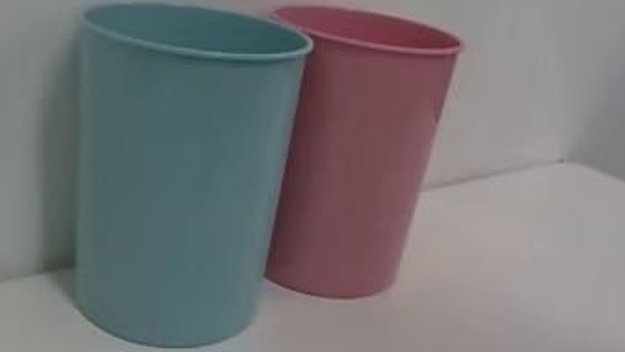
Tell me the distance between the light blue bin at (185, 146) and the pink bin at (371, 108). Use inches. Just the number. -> 6.6
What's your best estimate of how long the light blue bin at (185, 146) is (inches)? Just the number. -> 10.4
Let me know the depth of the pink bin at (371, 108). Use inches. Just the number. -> 22.3
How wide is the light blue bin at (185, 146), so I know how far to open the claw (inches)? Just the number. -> 5.6
